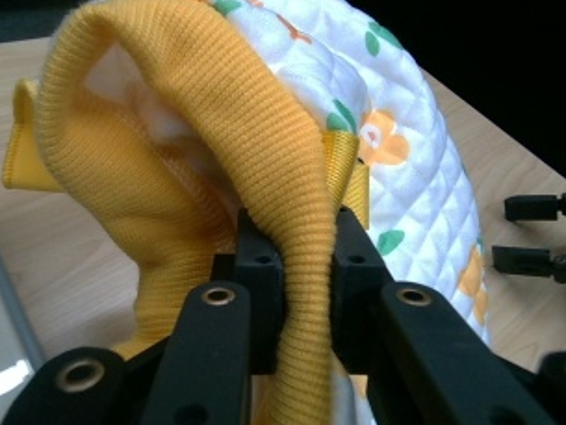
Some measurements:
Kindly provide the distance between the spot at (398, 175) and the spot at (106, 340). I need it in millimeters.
184 millimeters
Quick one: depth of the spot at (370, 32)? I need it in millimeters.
152 millimeters
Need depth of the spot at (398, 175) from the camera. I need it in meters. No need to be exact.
0.15 meters
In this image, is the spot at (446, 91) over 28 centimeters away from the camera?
yep
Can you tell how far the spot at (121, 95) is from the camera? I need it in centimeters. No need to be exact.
9 centimeters
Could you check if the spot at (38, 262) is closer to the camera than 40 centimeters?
yep
